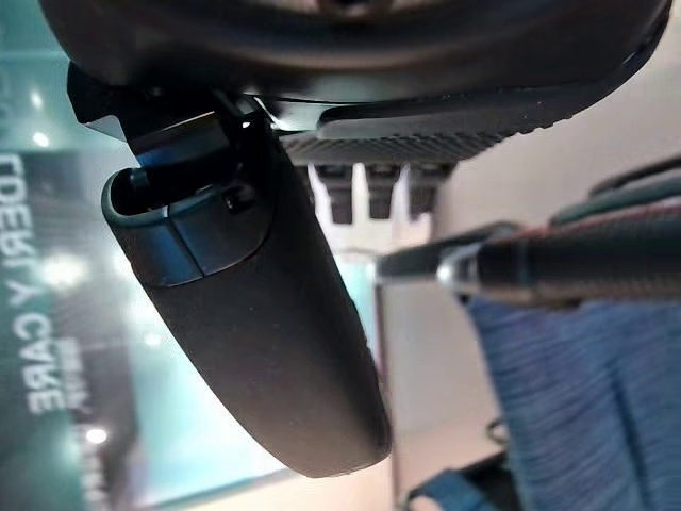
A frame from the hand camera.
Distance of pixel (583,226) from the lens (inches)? Approx. 5.5 inches.
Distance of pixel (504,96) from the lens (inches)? Approx. 2.2 inches.
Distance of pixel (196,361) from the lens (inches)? Approx. 2.7 inches.
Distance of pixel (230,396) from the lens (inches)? Approx. 2.9 inches.
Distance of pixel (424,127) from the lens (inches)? Approx. 2.5 inches.
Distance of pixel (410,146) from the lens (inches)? Approx. 2.9 inches.
